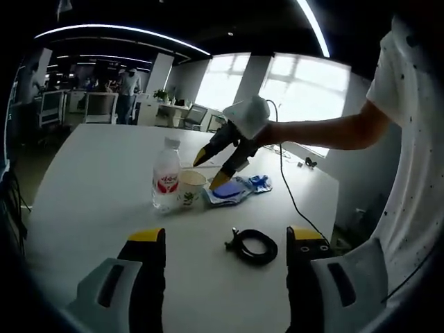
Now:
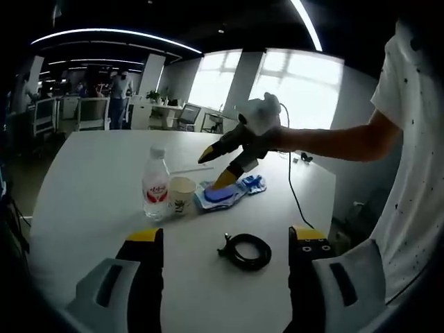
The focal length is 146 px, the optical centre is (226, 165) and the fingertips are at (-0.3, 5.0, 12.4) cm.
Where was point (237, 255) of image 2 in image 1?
[245, 250]
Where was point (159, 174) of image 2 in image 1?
[171, 164]
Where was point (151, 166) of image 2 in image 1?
[164, 156]
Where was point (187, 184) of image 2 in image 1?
[197, 177]
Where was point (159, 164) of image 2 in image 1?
[172, 155]
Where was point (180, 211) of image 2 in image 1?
[189, 204]
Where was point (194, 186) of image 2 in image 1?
[204, 180]
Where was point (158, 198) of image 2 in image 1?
[169, 189]
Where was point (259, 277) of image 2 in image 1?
[266, 272]
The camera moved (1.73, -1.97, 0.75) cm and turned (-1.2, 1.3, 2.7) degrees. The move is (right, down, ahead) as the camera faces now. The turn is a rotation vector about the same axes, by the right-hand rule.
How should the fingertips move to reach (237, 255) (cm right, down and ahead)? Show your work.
Same point in image 1: (245, 250)
Lens distortion: too large to triangulate
Depth ≈ 26.4 cm
Right of the camera ≈ 2.5 cm
Down from the camera ≈ 18.9 cm
From the fingertips = (right, down, depth) - fingertips = (2.5, 18.9, 26.4) - (-0.3, 5.0, 12.4) = (2.8, 13.9, 14.0) cm
Is that point where the fingertips would close? no
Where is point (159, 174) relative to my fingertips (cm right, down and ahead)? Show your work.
Same point in image 1: (171, 164)
Lens distortion: too large to triangulate
Depth ≈ 25.5 cm
Right of the camera ≈ -12.6 cm
Down from the camera ≈ 1.7 cm
From the fingertips = (right, down, depth) - fingertips = (-12.6, 1.7, 25.5) - (-0.3, 5.0, 12.4) = (-12.3, -3.3, 13.1) cm
Is that point where the fingertips would close? no
